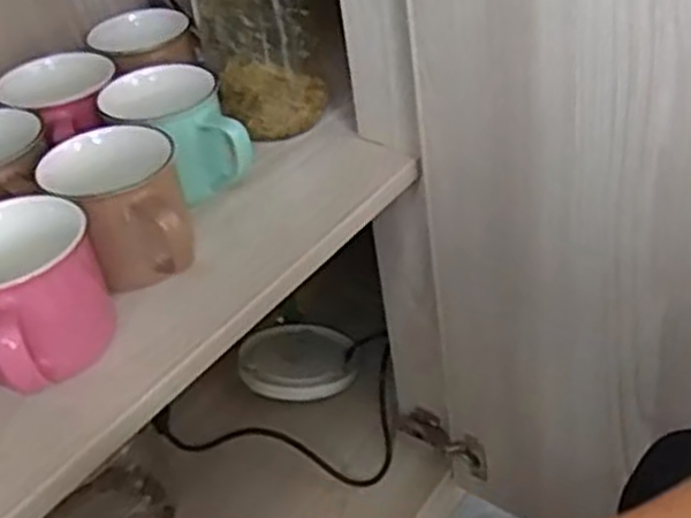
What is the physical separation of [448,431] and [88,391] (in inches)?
17.58

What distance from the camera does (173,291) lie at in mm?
610

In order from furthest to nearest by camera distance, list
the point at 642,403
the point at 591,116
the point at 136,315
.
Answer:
the point at 642,403, the point at 136,315, the point at 591,116

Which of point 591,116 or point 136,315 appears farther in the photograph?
point 136,315

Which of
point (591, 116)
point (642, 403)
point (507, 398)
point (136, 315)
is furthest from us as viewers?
point (507, 398)

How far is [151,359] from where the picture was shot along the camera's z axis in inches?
23.42

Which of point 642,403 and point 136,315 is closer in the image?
point 136,315

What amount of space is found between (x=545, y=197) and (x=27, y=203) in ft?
1.130

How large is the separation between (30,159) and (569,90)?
1.224 feet

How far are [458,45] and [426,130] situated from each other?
84 mm

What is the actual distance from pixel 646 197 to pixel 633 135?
0.050 m

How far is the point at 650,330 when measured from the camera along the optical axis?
0.617m

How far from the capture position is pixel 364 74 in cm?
67.1

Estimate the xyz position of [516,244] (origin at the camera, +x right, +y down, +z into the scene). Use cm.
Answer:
(13.7, -1.1, 64.9)

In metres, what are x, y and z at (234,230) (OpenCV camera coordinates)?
(-0.082, -0.024, 0.659)

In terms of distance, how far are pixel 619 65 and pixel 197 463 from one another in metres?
0.673

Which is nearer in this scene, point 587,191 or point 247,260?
point 587,191

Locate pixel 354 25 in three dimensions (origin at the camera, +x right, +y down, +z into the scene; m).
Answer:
(0.008, -0.185, 0.649)

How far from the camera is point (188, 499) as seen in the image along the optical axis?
972 millimetres

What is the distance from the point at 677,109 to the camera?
493 millimetres

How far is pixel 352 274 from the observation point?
1.186 m

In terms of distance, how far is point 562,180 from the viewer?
586mm

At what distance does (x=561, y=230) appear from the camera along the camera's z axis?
2.012 feet
